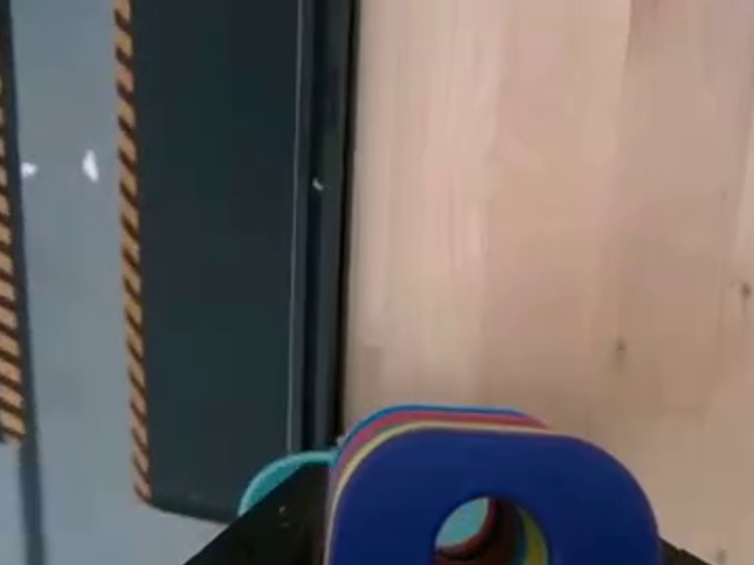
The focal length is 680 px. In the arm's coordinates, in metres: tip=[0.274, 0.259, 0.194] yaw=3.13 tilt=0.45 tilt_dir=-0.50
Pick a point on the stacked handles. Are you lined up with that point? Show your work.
Stacked handles: at (384, 563)
Going straight down, the gripper lands at: (575, 365)
Gap right in the picture ≈ 0.010 m, ignoring height (the point only appears left of the landing spot because of the viewpoint)
Gap up in the picture ≈ 0.008 m, ignoring height (the point only appears below the landing spot because of the viewpoint)
Picture right, in the arm's axes = (cos(yaw), sin(yaw)) = (cos(3.13), sin(3.13)) = (-1.000, 0.012)
Picture up, in the arm's axes = (-sin(yaw), cos(yaw)) = (-0.012, -1.000)
Move = gap right · picture right + gap up · picture up = 0.010 · (-1.000, 0.012) + 0.008 · (-0.012, -1.000) = (-0.010, -0.008) m
Target = tip + move = (0.274, 0.259) + (-0.010, -0.008) = (0.264, 0.251) m
Distance to move = √((-0.010)² + (-0.008)²) = 0.013 m
Lined up (within 0.02 m)? 0.013 < 0.02, so yes
